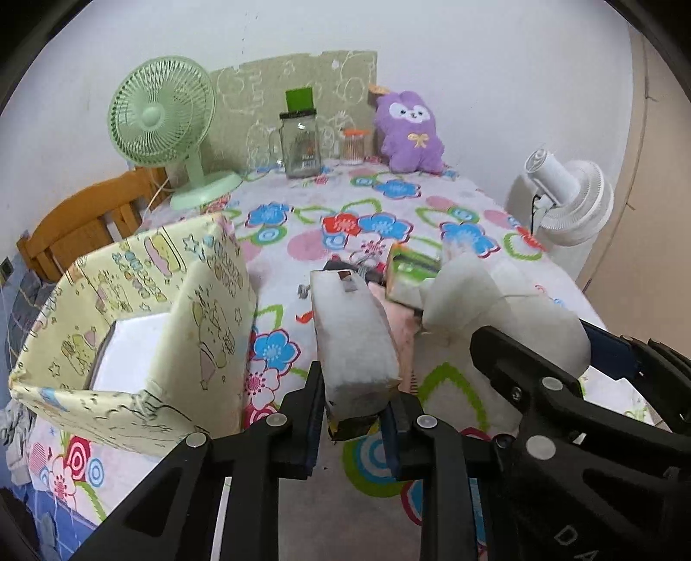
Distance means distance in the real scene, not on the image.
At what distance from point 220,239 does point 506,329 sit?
0.176m

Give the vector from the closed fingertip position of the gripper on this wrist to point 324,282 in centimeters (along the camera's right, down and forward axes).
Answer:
(-0.8, -4.2, -3.5)

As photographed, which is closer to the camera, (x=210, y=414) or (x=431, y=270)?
(x=210, y=414)

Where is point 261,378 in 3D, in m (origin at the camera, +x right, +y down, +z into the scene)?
(-0.065, 0.058, 0.189)

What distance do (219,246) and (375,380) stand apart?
141 mm

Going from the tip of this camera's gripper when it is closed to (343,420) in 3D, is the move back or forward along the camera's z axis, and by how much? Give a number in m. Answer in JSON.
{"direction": "back", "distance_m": 0.043}

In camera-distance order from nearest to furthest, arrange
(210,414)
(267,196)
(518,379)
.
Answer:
(518,379) < (210,414) < (267,196)

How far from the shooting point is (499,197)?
699 mm

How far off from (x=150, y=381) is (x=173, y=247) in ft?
0.466

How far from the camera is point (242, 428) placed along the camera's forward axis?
16.3cm

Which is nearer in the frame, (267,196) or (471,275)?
(471,275)

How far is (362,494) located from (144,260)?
0.246 meters

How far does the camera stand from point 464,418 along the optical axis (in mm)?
159

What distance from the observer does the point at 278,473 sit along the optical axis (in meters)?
0.064

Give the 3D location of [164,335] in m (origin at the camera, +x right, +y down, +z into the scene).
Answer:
(-0.080, 0.015, 0.095)

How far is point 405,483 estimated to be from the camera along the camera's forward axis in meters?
0.133

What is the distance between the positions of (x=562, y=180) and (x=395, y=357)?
29.31 inches

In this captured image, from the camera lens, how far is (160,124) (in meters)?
0.278

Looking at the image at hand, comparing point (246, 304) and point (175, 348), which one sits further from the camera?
point (246, 304)

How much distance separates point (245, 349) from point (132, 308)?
14.9 centimetres

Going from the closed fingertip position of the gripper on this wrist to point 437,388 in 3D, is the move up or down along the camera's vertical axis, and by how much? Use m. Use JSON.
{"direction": "down", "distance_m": 0.028}

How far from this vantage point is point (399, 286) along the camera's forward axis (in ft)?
0.605

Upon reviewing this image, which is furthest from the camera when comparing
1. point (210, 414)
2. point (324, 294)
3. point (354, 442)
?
point (354, 442)

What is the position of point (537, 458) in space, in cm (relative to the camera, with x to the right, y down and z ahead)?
(3.6, 2.9, 3.4)

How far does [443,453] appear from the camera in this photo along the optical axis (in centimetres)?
6.1

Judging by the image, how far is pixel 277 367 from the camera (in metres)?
0.196

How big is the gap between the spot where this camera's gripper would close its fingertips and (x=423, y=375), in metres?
0.081
